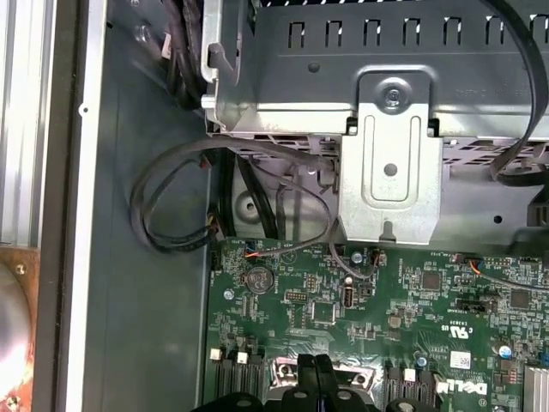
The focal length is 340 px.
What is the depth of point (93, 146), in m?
0.126
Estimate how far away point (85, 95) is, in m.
0.125
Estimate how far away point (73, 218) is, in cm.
12.6
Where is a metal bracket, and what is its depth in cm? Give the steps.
Position in the image: (391, 162)
Edge pixels: (388, 239), (394, 71)
Apparent span = sqrt((394 - 388)^2 + (239 - 71)^2) = 168 px
True span: about 8.1 cm
Distance = focal length * true span / apparent span = 340 * 8.1 / 168 = 16.4 cm
